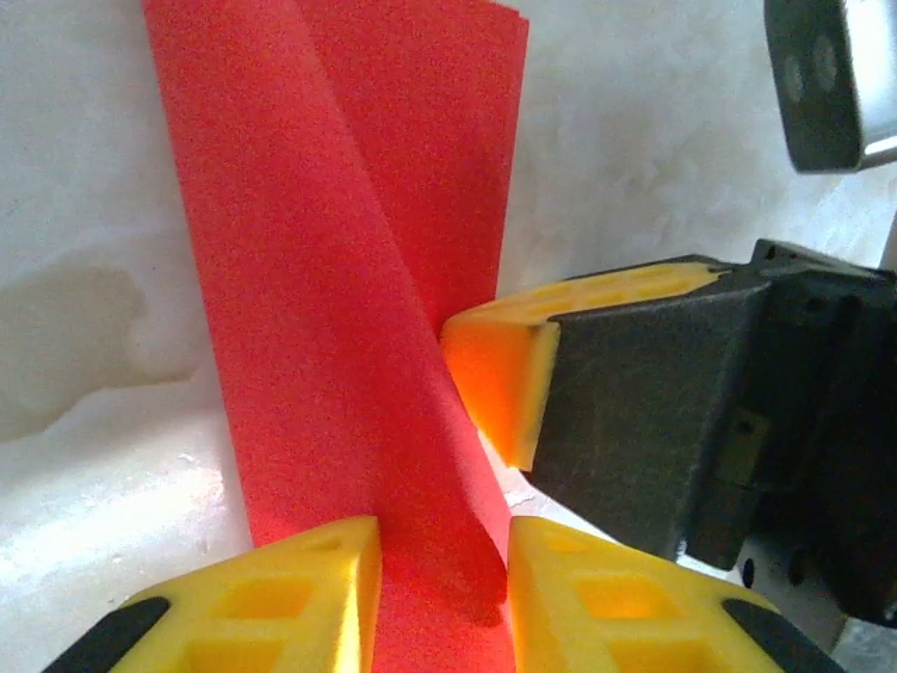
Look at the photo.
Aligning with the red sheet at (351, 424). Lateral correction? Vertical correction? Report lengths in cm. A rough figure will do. left 2 / up 1
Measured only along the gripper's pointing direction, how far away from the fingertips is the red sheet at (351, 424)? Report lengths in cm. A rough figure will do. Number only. 2
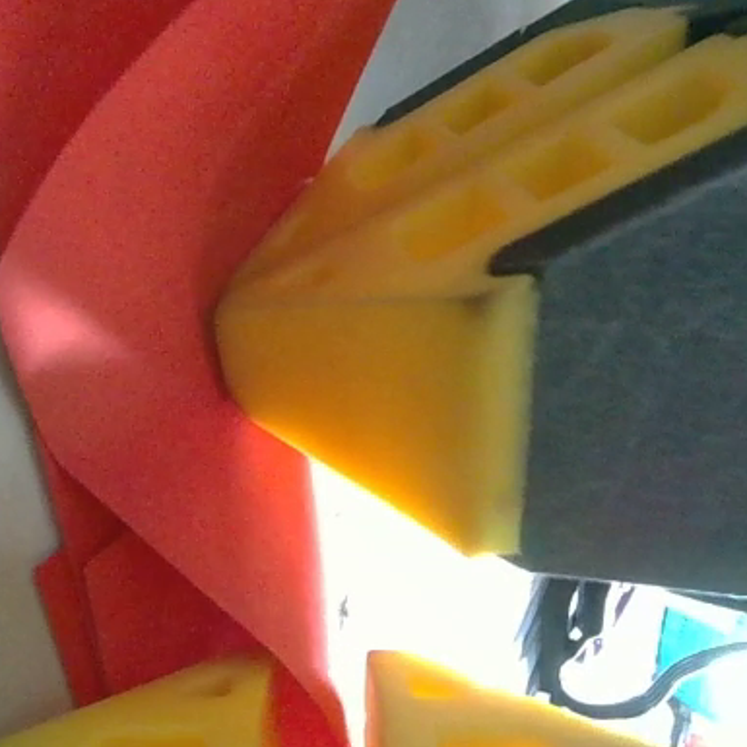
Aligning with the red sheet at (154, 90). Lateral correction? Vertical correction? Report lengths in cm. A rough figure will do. left 2 / up 7
